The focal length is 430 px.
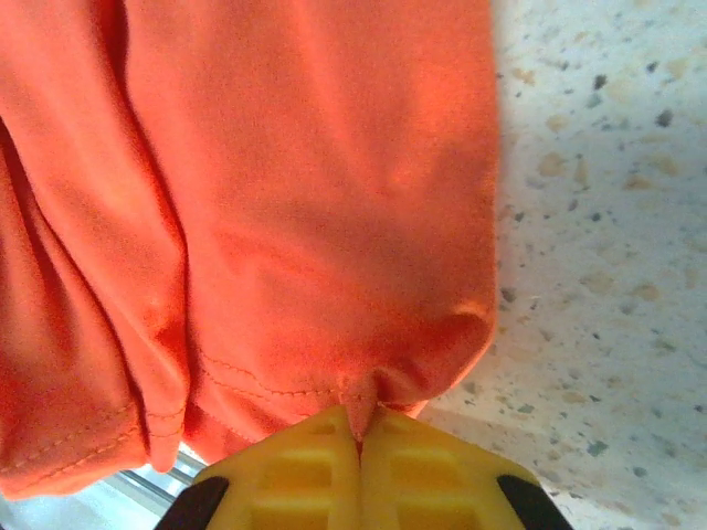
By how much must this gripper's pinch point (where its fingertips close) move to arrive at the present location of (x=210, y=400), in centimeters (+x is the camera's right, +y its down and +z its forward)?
(-4.0, 0.0, 2.2)

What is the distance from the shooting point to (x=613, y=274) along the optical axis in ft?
0.199

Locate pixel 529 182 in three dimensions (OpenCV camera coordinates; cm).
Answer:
(2.4, -1.2, 6.0)

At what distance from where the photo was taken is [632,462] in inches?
2.92

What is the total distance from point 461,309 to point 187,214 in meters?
0.057

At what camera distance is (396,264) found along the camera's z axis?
7.4 cm

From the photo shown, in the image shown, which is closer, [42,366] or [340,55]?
[340,55]

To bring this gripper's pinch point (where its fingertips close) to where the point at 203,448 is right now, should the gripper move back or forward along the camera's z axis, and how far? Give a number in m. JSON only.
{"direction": "forward", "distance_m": 0.036}

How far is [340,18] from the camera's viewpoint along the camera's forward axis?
59 mm

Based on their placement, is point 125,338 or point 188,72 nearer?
point 188,72

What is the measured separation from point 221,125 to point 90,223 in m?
0.046

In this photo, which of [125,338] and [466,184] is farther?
[125,338]

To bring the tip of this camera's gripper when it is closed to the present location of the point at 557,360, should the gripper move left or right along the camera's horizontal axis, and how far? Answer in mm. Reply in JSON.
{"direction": "right", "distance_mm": 32}

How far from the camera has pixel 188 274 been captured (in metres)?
0.099

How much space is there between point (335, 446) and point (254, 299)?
0.113 ft

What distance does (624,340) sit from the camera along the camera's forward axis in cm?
6.5

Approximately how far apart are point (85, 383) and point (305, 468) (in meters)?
0.079

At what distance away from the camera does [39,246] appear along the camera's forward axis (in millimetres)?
107

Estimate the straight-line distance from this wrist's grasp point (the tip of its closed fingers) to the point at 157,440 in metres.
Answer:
0.072

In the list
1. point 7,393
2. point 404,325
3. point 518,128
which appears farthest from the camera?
point 7,393

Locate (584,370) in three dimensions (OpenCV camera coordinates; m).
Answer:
(0.038, 0.017, 0.070)

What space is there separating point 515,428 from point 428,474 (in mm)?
23

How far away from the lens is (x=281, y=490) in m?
0.061

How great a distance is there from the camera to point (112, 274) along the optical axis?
100 mm

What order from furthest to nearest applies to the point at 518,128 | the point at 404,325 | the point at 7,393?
the point at 7,393 > the point at 404,325 > the point at 518,128

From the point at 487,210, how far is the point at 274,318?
0.049 meters

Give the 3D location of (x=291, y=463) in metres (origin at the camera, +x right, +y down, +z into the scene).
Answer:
(-0.011, 0.032, 0.071)
